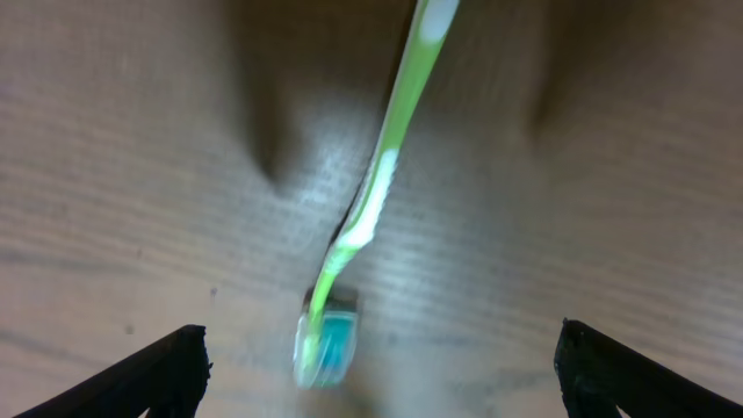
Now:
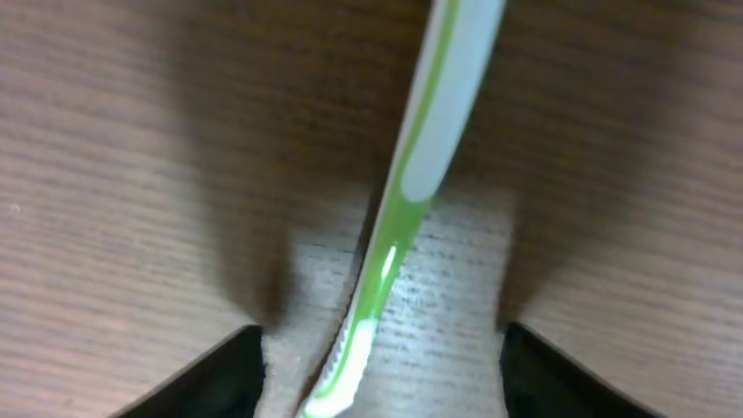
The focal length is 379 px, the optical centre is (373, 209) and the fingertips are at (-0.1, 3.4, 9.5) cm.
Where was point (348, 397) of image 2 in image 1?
[371, 229]
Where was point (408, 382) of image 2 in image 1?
[416, 231]
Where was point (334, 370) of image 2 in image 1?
[360, 203]
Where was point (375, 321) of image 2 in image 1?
[396, 151]
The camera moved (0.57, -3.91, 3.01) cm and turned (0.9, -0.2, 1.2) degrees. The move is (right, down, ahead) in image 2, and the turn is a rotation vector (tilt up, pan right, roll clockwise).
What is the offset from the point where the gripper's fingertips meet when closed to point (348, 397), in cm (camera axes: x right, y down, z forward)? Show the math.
Same point in image 1: (371, 229)
Lens distortion: small
With the camera's turn undone = (371, 229) rotated by (-0.9, 0.2, -1.2) degrees = (373, 235)
Parallax in y = 235 - 397 = -162 px
Pixels from centre = 235 - 209 = 26 px
Depth = (focal length · move down - pixels from centre · move ahead) / parallax = (379 · (-3.91) - 26 · 3.01) / (-162) = (-1481.89 - 78.26) / (-162) = -1560.15 / (-162) = 9.6 cm
Right of the camera = (x - centre x) · depth / focal length = (348 - 373) · 9.6 / 379 = -0.6 cm
Down from the camera = (y - centre y) · depth / focal length = (397 - 209) · 9.6 / 379 = 4.8 cm
From the fingertips = (right, down, depth) - fingertips = (-0.6, 4.8, 9.6) - (-0.1, 3.4, 9.5) = (-0.5, 1.4, 0.1) cm
Between the fingers? maybe
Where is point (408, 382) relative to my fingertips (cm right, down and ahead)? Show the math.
Same point in image 1: (416, 231)
Lens distortion: small
With the camera's turn undone = (416, 231) rotated by (-0.9, 0.2, -1.2) degrees = (418, 236)
Parallax in y = 236 - 382 = -146 px
Pixels from centre = 236 - 209 = 27 px
Depth = (focal length · move down - pixels from centre · move ahead) / parallax = (379 · (-3.91) - 27 · 3.01) / (-146) = (-1481.89 - 81.27) / (-146) = -1563.16 / (-146) = 10.7 cm
Right of the camera = (x - centre x) · depth / focal length = (408 - 373) · 10.7 / 379 = 1.0 cm
Down from the camera = (y - centre y) · depth / focal length = (382 - 209) · 10.7 / 379 = 4.9 cm
From the fingertips = (right, down, depth) - fingertips = (1.0, 4.9, 10.7) - (-0.1, 3.4, 9.5) = (1.1, 1.5, 1.2) cm
Between the fingers? no
